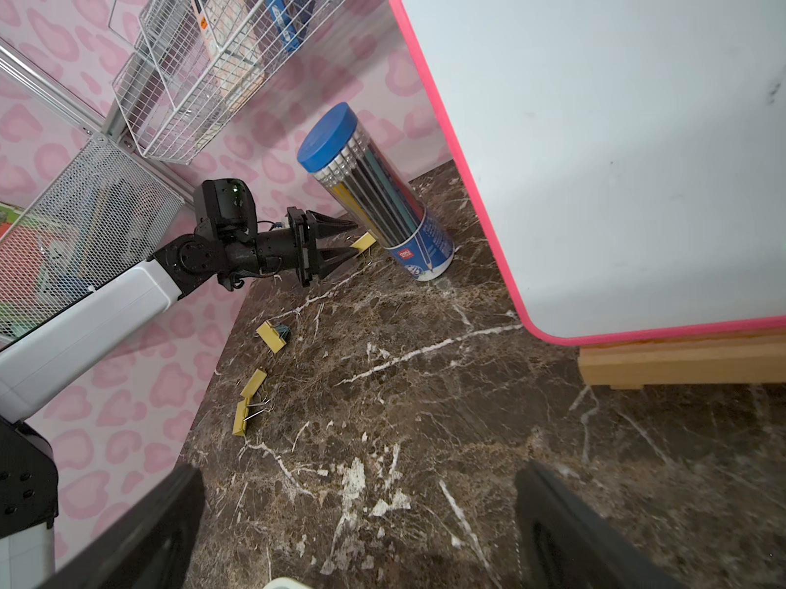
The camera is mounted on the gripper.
### How far forward must the end effector still travel before its fingertips draw even with the wooden stand at (702, 364) in centimeters? Just the number.
7.8

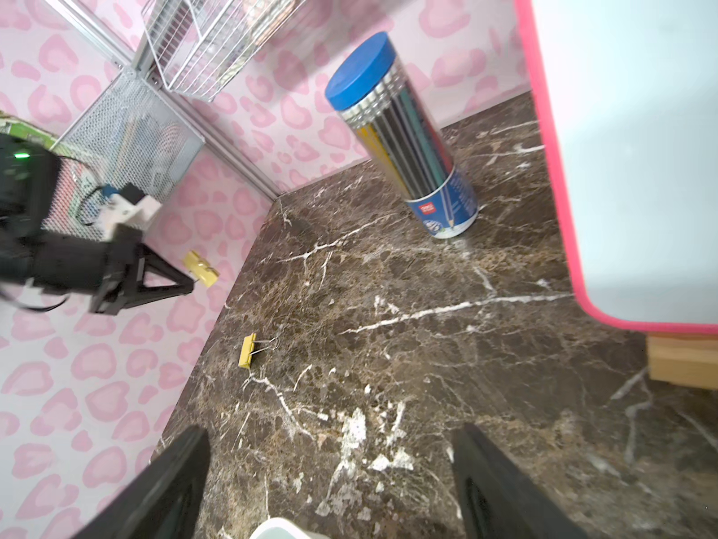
### How far forward must the end effector still travel before its fingertips draw even with the loose yellow clip in centimeters? Just the number.
33.8

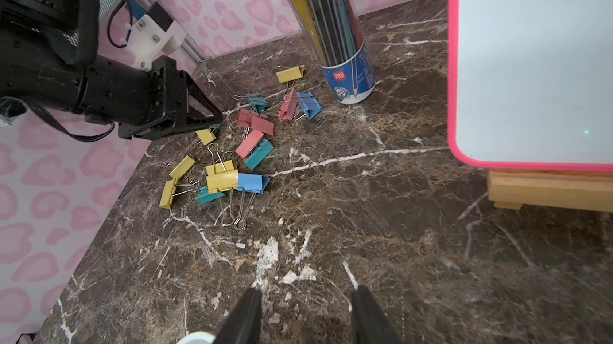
### How far forward must the end effector still travel before its fingertips draw even with the wooden easel at (561, 192) in centimeters? Just the number.
7.8

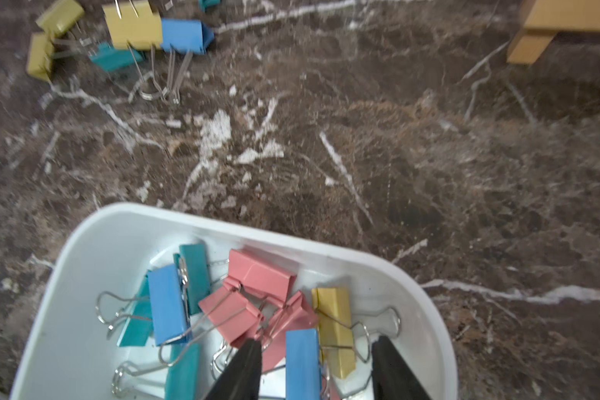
### How far forward must the end effector still travel before its fingertips draw even with the storage box at (78, 314) in centimeters? Just the number.
6.6

